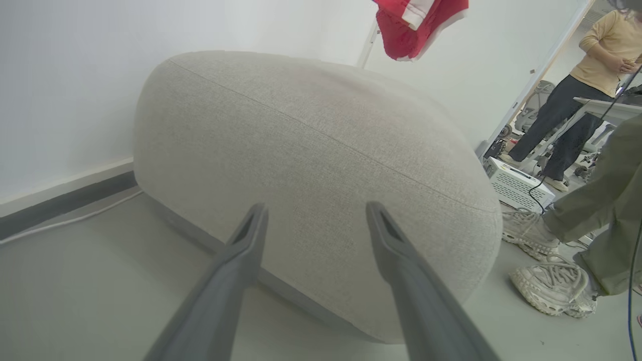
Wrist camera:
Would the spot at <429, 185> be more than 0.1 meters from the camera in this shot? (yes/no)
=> Yes
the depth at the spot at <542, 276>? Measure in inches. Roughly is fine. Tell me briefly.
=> The z-distance from the camera to the spot at <542, 276> is 26 inches.
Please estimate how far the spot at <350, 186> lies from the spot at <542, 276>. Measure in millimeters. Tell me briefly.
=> The straight-line distance between the spot at <350, 186> and the spot at <542, 276> is 761 millimeters.
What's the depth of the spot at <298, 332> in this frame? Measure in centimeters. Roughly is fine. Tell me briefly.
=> In camera coordinates, the spot at <298, 332> has a depth of 42 centimeters.
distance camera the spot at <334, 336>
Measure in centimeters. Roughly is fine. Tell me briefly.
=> The spot at <334, 336> lies at roughly 44 centimeters from the camera.
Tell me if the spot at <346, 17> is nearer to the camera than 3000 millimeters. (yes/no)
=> Yes
